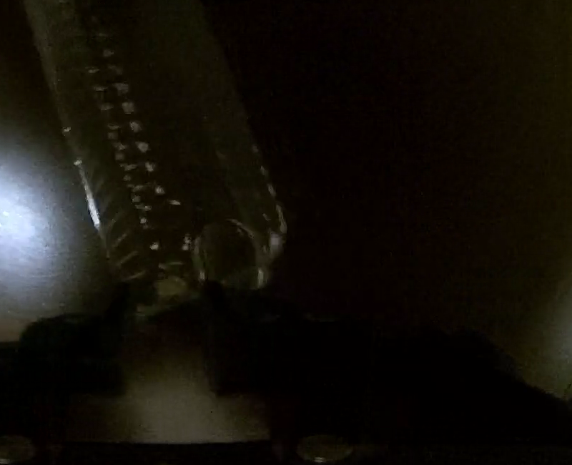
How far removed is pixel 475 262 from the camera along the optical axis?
0.761 feet

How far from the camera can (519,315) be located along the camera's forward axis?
0.797ft

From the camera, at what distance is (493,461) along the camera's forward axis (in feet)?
0.20

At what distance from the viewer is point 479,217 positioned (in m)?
0.23

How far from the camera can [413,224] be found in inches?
8.54

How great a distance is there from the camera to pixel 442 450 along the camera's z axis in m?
0.06

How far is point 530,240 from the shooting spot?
24.7 centimetres

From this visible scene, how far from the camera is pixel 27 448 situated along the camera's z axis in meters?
0.06

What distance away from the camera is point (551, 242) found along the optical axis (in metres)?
0.25
